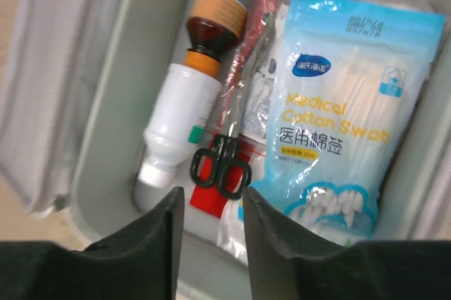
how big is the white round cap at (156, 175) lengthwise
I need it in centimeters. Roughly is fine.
3 centimeters

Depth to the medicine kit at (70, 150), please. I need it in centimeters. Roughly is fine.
21 centimeters

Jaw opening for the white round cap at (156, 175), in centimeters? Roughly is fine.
2 centimeters

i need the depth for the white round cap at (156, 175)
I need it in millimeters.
236 millimeters

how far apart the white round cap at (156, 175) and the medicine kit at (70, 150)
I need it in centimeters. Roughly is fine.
7 centimeters

